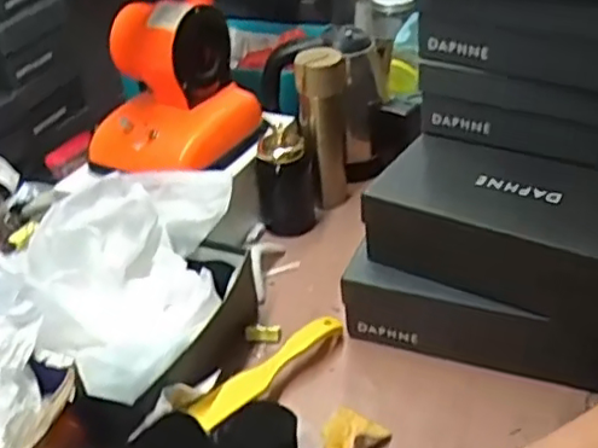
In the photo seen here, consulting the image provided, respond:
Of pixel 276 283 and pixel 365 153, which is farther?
pixel 365 153

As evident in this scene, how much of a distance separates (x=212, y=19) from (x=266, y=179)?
0.226 meters

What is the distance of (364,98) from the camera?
1.118m

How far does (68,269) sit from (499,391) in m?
0.490

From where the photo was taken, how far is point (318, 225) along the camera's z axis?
105.6 cm

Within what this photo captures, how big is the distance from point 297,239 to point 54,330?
383mm

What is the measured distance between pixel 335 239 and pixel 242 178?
160 mm

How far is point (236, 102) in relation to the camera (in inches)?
39.17

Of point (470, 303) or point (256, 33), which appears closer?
point (470, 303)

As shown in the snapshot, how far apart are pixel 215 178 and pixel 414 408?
0.360m

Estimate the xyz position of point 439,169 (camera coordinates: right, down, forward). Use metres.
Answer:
(0.157, -0.061, 0.794)

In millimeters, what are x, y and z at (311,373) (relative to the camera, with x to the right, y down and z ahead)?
(14, 173, 828)

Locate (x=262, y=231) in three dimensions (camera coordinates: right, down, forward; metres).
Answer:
(-0.051, 0.010, 1.022)

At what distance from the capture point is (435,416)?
0.753 m

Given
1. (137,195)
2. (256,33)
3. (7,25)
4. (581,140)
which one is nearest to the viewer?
(581,140)

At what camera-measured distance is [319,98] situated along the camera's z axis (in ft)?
3.178

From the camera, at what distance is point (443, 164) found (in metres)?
0.799

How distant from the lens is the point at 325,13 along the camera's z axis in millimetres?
1298

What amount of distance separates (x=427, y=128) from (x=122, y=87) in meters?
0.601

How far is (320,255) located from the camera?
99.7 cm

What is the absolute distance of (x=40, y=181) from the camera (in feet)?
3.695

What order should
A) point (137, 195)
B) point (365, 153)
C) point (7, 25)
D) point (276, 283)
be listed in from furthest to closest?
point (365, 153) → point (7, 25) → point (276, 283) → point (137, 195)

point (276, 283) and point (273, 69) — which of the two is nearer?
point (276, 283)
